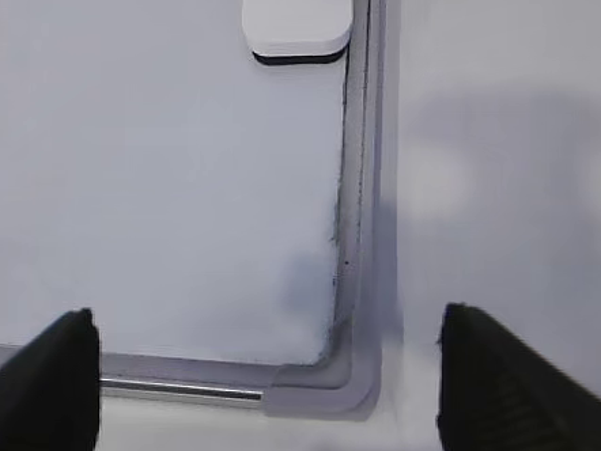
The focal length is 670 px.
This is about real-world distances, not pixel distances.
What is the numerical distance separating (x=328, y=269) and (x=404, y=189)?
67 mm

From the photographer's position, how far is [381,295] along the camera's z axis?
33.3cm

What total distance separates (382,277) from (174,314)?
4.12 inches

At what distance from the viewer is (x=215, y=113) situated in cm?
37.8

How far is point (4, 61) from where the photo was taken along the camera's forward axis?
0.403 metres

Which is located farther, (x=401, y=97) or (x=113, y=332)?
(x=401, y=97)

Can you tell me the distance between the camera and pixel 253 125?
0.373 m

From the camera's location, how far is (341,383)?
0.299m

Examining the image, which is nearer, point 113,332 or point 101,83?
point 113,332

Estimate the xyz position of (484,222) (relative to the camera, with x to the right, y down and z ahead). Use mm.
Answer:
(95, -2, 351)

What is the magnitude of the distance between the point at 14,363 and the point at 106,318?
0.235m

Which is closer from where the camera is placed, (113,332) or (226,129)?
(113,332)

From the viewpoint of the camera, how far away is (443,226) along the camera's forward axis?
1.150 feet

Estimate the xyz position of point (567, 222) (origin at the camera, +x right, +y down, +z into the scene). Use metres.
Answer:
(0.136, -0.002, 0.349)

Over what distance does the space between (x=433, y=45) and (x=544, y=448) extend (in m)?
0.356

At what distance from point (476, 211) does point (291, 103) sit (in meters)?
0.117

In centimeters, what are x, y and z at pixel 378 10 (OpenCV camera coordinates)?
(4.8, -13.3, 41.3)

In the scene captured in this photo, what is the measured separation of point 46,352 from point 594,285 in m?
0.296

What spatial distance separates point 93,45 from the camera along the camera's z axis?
0.407 meters

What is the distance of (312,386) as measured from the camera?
0.298 metres

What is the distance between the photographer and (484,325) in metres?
0.109
